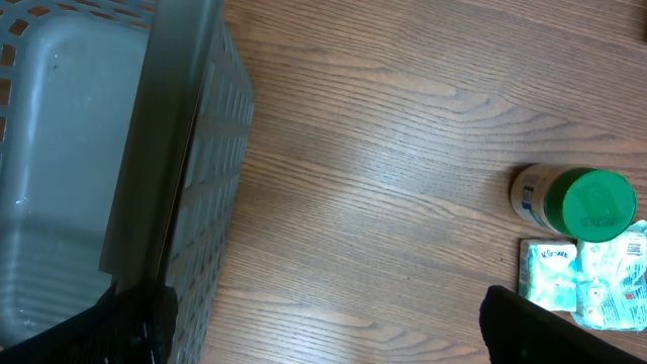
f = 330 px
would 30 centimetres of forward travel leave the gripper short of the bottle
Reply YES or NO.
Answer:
NO.
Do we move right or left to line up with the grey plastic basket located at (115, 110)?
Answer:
Left.
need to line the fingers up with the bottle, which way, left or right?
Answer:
Right.
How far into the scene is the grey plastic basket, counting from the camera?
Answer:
35.2 centimetres.
